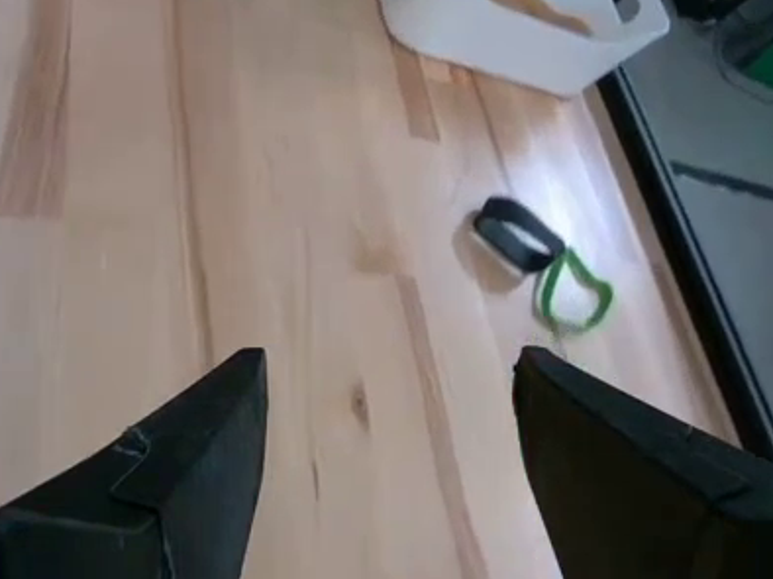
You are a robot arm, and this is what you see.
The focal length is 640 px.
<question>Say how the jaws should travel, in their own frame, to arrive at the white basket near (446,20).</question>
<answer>You'd move 55 mm right, 64 mm up and 345 mm forward.</answer>
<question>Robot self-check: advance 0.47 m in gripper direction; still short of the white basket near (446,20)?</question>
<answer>No</answer>
